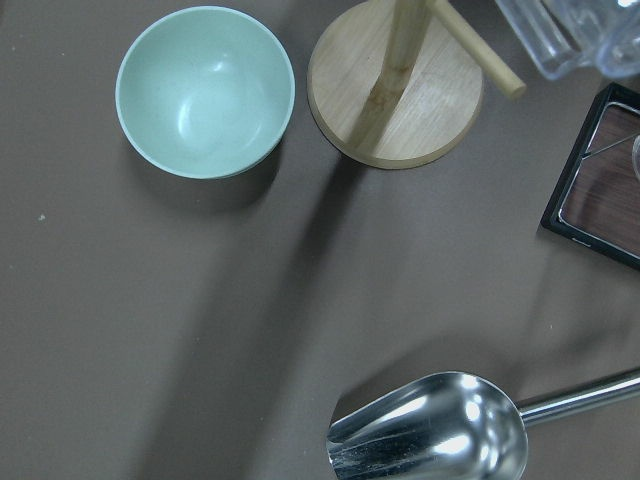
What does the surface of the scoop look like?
It is smooth and shiny, with bright reflections of light.
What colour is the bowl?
Pale mint green
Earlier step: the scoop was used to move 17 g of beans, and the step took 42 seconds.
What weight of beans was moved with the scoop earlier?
The scoop was used to move 17 g of beans.
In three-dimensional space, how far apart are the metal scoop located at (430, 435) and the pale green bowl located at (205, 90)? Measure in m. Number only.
0.33
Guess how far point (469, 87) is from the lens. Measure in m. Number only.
0.39
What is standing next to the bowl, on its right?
A wooden stand with a round base is next to the bowl.
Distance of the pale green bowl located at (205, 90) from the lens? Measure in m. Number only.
0.39
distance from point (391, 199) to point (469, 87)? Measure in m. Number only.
0.11
